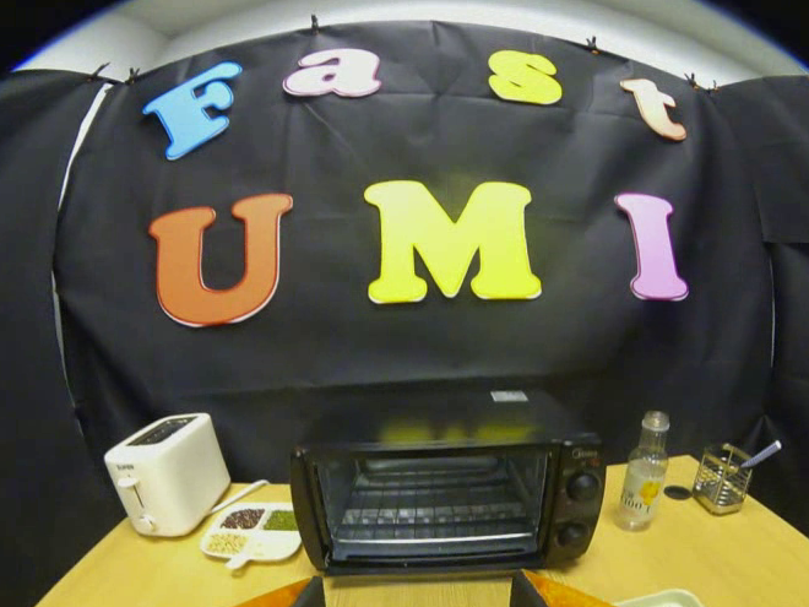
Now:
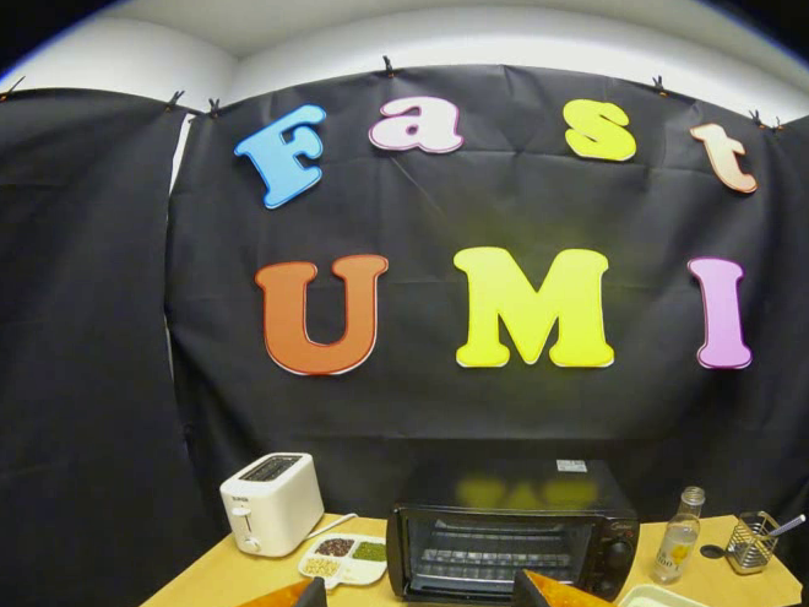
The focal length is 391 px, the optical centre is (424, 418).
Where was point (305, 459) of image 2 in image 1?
[202, 418]
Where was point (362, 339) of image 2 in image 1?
[263, 280]
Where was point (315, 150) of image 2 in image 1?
[225, 101]
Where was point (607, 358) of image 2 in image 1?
[534, 289]
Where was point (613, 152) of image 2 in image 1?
[538, 96]
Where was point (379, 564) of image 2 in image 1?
[293, 534]
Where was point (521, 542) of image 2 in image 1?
[460, 494]
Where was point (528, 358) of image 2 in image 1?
[448, 291]
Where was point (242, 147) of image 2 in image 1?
[151, 106]
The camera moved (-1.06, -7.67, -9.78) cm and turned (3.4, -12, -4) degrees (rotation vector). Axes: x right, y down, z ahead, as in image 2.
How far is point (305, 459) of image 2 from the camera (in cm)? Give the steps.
Match in image 1: (202, 418)
Lens distortion: too large to triangulate
Depth ≈ 79.2 cm
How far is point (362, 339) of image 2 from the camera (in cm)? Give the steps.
Match in image 1: (263, 280)
Lens distortion: too large to triangulate
Depth ≈ 83.8 cm
